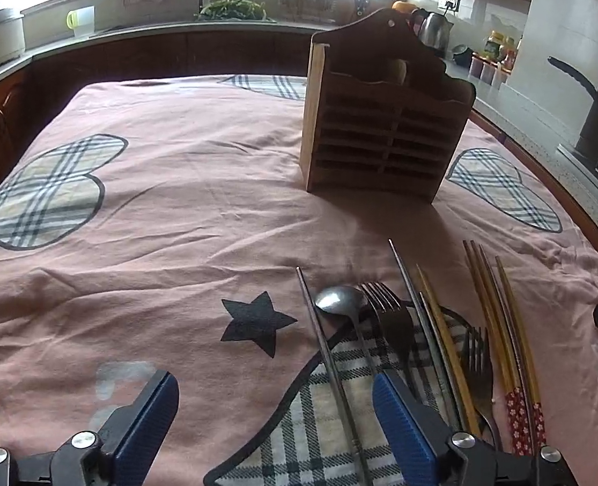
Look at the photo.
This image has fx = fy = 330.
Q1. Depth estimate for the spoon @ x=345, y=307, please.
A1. roughly 0.210 m

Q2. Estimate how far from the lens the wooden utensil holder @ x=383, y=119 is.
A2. roughly 0.272 m

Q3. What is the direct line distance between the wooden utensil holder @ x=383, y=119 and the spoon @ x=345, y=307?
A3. roughly 0.169 m

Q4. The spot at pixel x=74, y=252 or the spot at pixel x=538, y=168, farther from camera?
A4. the spot at pixel x=538, y=168

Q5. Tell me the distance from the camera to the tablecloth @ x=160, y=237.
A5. roughly 0.235 m

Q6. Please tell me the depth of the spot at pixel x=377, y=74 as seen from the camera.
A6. roughly 0.290 m

